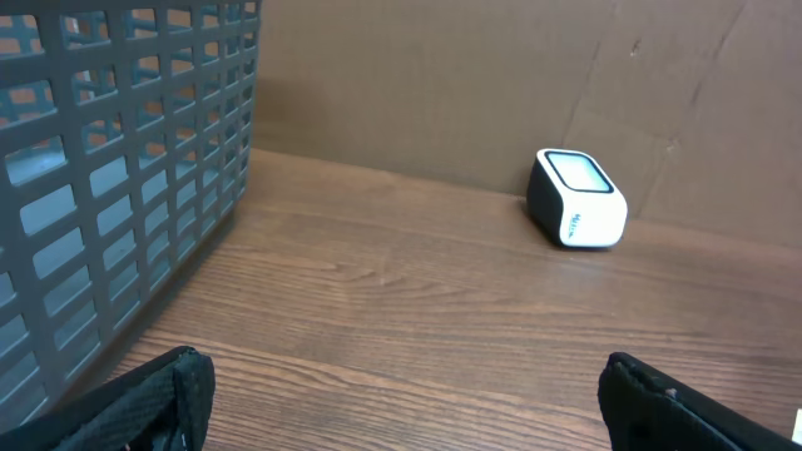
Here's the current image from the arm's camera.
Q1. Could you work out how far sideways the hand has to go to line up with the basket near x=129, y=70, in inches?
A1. 5.4 inches to the left.

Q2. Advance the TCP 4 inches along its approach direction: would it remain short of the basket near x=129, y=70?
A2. Yes.

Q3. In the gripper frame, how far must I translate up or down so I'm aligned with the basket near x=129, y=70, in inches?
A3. 2.1 inches up.

